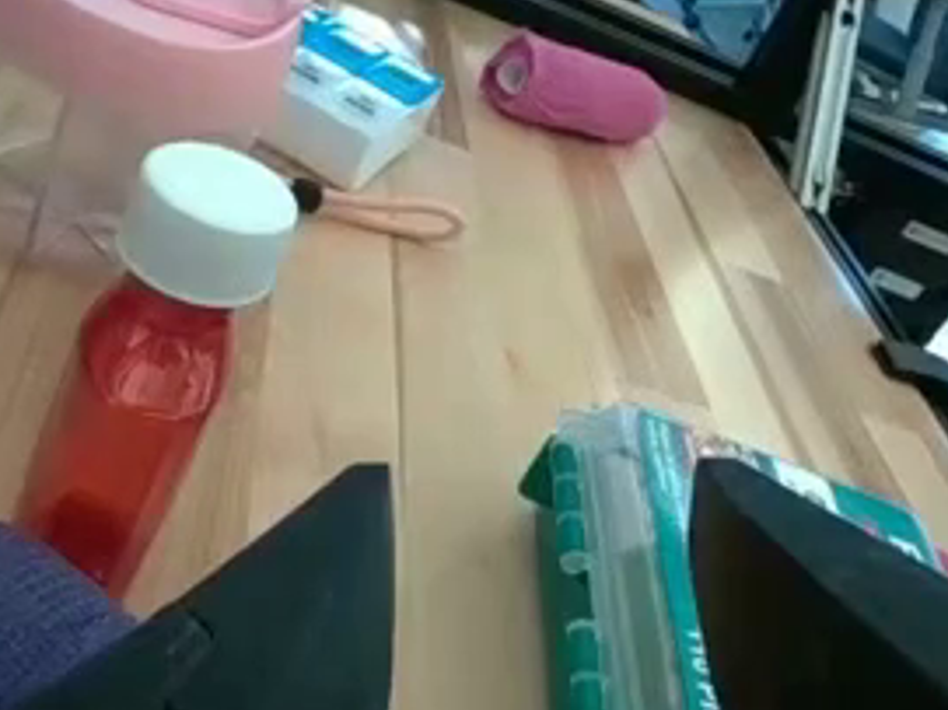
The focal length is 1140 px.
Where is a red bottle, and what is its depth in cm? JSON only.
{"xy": [208, 229], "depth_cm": 20.3}
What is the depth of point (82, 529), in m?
0.239
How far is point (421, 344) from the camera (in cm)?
39.3
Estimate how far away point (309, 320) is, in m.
0.375
